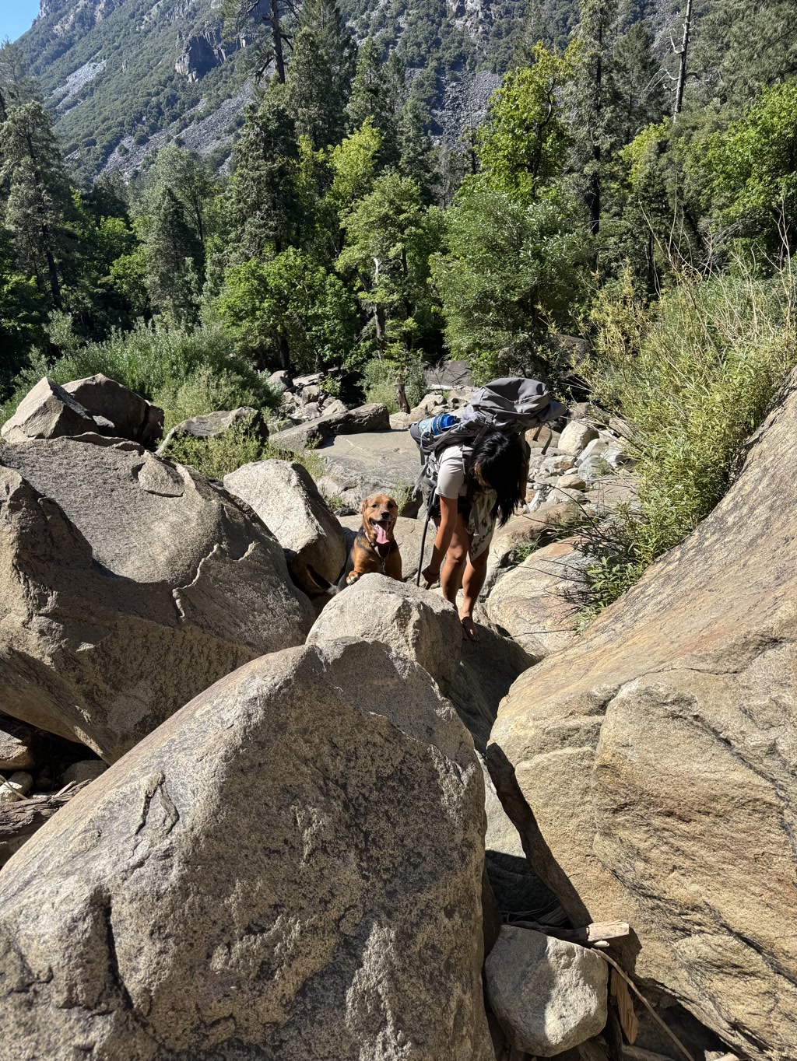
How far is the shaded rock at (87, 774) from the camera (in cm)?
340.6
